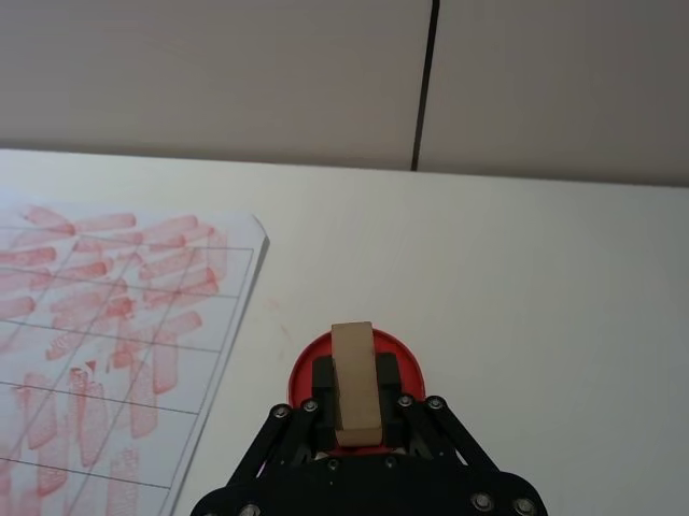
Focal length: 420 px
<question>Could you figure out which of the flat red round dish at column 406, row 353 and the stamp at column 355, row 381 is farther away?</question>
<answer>flat red round dish</answer>
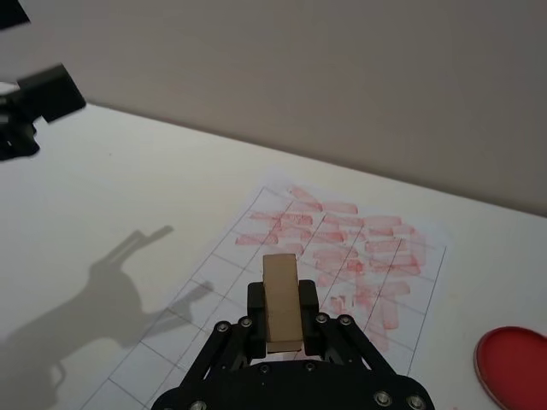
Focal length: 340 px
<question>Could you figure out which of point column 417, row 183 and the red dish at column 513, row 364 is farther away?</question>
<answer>point column 417, row 183</answer>
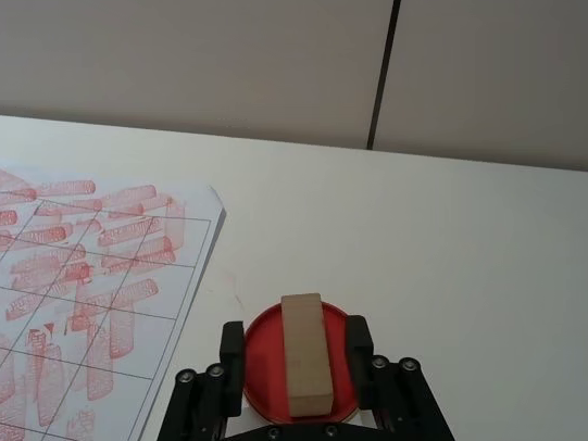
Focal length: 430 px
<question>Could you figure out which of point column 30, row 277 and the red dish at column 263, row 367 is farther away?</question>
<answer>point column 30, row 277</answer>
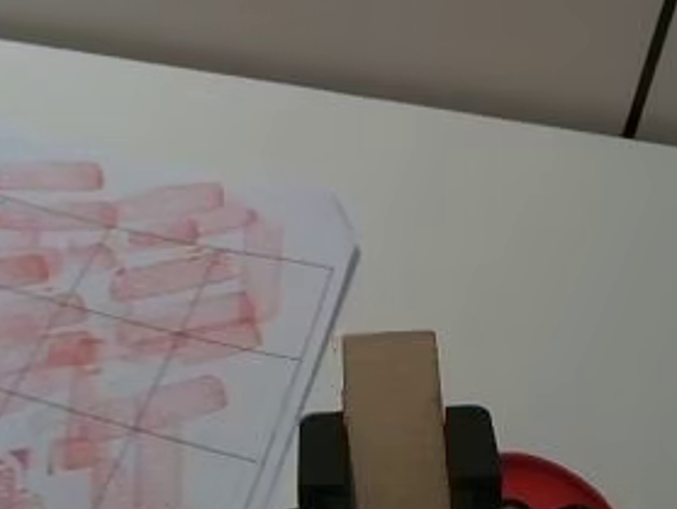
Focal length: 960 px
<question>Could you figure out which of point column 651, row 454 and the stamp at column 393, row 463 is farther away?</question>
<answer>point column 651, row 454</answer>
